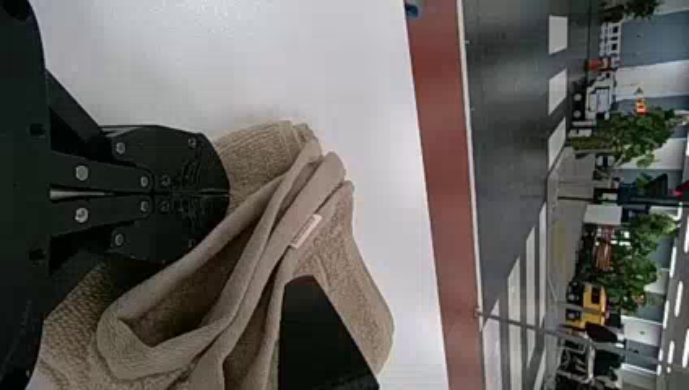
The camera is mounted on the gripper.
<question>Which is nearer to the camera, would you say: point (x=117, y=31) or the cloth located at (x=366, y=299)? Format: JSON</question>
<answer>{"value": "point (x=117, y=31)"}</answer>
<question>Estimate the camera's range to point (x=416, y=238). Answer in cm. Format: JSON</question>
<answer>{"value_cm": 42.0}</answer>
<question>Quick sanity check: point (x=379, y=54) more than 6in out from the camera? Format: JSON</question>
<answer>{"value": true}</answer>
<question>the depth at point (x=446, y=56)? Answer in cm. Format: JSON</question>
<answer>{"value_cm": 240.0}</answer>
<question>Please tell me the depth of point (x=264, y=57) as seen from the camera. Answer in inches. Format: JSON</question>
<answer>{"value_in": 9.3}</answer>
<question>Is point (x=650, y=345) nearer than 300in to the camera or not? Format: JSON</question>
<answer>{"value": false}</answer>
